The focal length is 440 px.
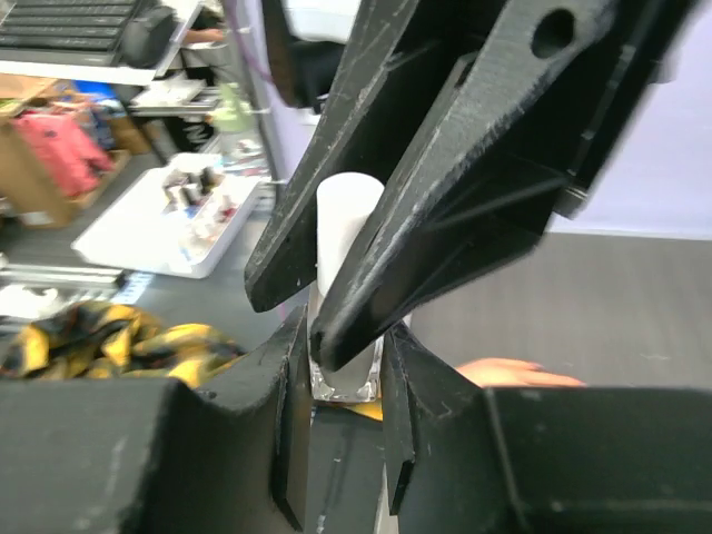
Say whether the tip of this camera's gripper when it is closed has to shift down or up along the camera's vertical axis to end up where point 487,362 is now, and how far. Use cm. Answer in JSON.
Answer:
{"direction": "down", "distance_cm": 10.4}

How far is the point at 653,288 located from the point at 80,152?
2743mm

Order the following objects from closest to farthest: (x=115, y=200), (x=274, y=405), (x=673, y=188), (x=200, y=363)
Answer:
(x=274, y=405) → (x=200, y=363) → (x=673, y=188) → (x=115, y=200)

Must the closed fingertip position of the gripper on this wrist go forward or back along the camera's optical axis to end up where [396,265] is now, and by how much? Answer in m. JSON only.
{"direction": "back", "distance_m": 0.055}

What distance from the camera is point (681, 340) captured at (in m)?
0.577

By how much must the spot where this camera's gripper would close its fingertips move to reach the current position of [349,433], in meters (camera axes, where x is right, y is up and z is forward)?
(-0.007, -0.187, 0.384)

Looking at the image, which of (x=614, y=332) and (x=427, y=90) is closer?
(x=427, y=90)

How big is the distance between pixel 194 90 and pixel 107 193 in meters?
1.614

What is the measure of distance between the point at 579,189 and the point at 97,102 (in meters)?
2.899

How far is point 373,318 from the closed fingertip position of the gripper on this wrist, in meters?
0.050

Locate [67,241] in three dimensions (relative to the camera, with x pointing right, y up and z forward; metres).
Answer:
(-1.496, 0.126, 2.222)

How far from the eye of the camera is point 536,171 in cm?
11.3

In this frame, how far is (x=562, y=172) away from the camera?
11.5 cm

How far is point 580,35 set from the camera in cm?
8.2

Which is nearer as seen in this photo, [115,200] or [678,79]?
[678,79]

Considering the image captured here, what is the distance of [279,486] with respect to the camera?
0.071 metres

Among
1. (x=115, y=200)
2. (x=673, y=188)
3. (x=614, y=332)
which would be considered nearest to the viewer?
(x=614, y=332)

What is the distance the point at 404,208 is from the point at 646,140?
0.765 meters

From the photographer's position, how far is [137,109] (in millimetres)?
1312

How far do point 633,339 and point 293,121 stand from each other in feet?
2.099

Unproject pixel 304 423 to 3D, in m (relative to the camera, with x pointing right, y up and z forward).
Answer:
(-0.013, -0.038, 0.104)

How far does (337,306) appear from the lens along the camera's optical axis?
0.094 m

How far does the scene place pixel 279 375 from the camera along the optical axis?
0.086m

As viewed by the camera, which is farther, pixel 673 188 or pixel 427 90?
pixel 673 188

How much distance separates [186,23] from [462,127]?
63.3cm

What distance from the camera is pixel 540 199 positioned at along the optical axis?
0.121 m

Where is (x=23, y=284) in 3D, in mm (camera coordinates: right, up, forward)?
(-603, -32, 779)
